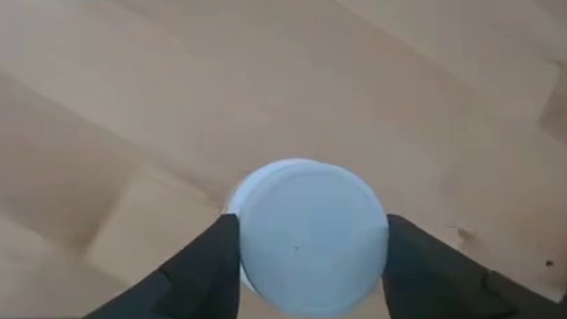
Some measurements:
Is it the surface at (232,143) or the pill bottle at (309,239) that's closer to the camera?
the pill bottle at (309,239)
Using depth, how far is the pill bottle at (309,239) from the surface at (284,280)? No need to be exact.
1 centimetre
What is the distance between the camera and the surface at (347,164)? No need to be exact.
17 centimetres
How far away from the viewer does the surface at (346,290) sit? No need to be exact.
10 centimetres
Let me know whether the surface at (475,166) is farther from the camera than 40 centimetres.
nope
